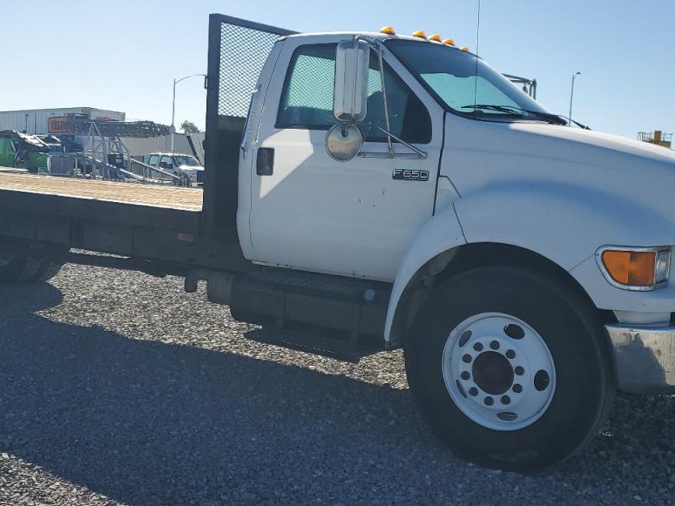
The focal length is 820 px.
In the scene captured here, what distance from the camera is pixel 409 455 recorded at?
4509mm

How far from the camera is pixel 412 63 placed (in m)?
4.96

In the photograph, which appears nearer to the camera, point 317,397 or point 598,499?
point 598,499

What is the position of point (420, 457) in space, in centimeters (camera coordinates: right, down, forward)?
(44, 110, 448)

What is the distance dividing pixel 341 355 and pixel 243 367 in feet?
4.51

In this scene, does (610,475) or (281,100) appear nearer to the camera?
(610,475)

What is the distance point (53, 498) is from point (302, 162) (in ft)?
8.13

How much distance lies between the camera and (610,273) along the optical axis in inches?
159

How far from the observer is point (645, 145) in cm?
456

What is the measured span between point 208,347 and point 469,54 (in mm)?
3028

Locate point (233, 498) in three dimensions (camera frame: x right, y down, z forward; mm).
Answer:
(-481, 1136, 3768)

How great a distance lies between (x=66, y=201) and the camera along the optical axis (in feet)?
20.4

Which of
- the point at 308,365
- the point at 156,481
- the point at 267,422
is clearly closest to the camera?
the point at 156,481

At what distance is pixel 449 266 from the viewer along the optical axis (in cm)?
478

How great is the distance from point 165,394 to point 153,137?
2889 centimetres

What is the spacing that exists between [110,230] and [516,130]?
3.33m

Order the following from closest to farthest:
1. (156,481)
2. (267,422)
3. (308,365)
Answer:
(156,481), (267,422), (308,365)

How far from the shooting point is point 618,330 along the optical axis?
4.07 metres

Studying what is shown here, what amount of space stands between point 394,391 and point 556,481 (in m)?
1.61

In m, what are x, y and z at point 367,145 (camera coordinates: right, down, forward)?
(0.18, -0.64, 4.87)

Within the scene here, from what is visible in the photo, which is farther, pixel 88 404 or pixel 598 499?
pixel 88 404

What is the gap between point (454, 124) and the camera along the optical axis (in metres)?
4.69

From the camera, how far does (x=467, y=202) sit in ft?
14.7
